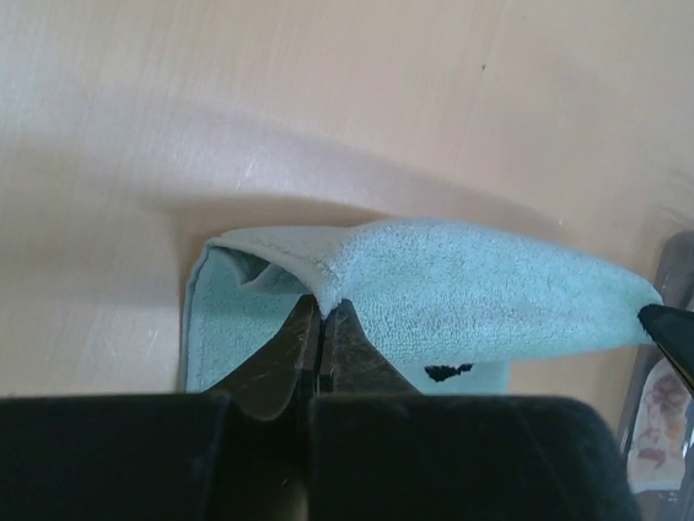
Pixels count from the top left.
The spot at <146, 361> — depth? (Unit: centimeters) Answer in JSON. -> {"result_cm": 21.1}
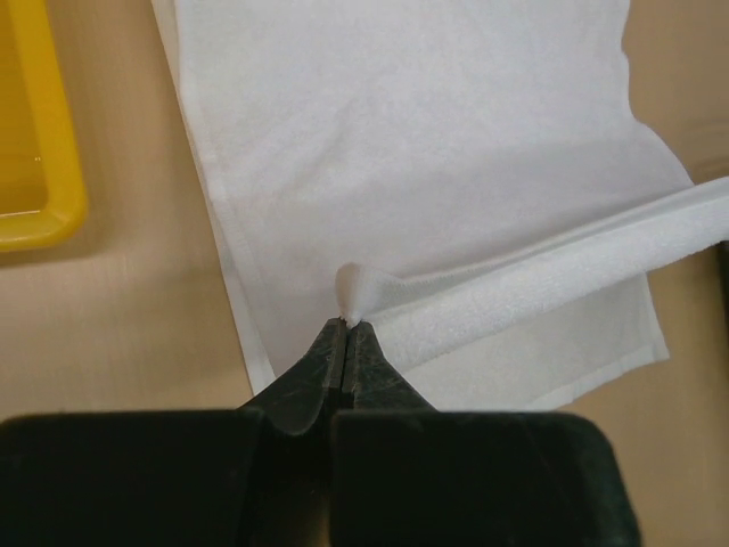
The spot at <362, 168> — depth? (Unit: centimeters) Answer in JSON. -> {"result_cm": 28.9}
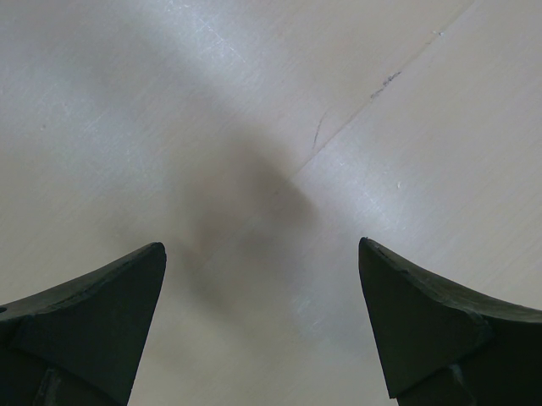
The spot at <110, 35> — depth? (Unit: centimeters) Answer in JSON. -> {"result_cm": 15.5}
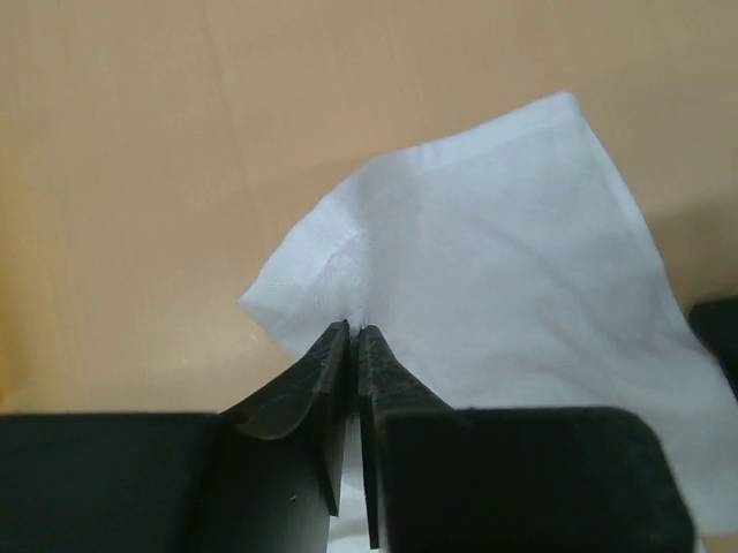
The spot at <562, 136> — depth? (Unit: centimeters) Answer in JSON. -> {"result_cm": 26.8}
